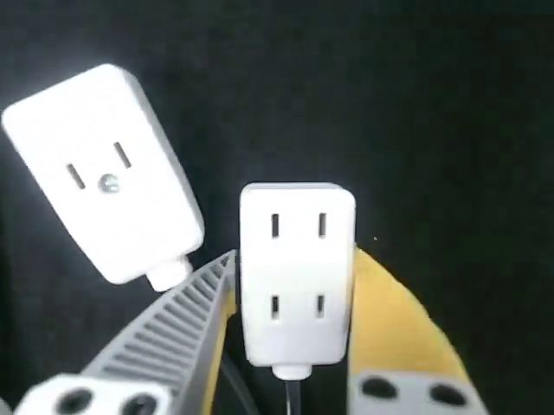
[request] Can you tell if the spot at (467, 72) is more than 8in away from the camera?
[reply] No.
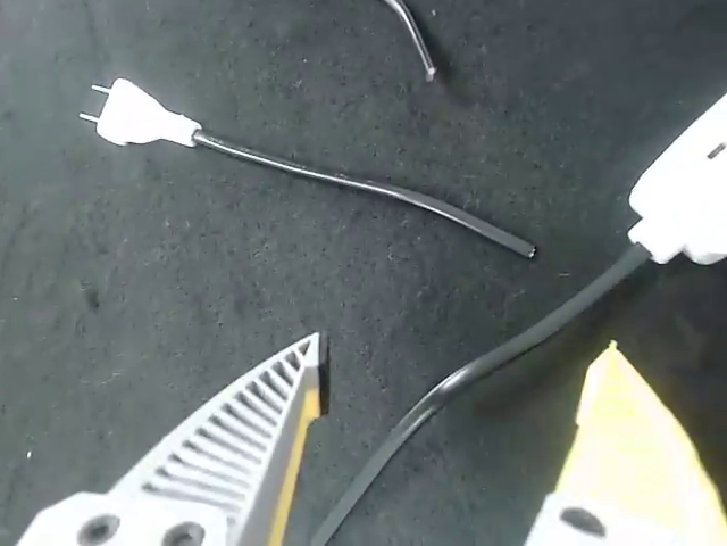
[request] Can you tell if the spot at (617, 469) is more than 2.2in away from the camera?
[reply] Yes.
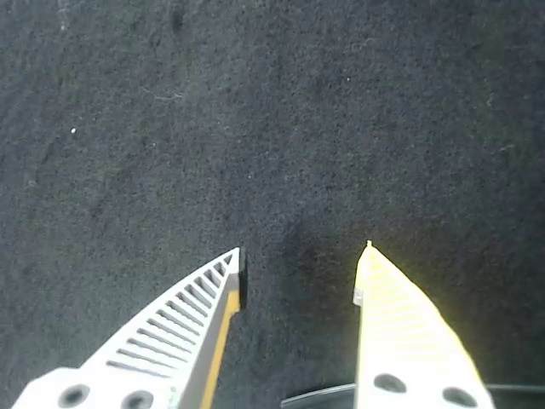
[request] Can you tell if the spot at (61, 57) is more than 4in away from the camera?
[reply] Yes.
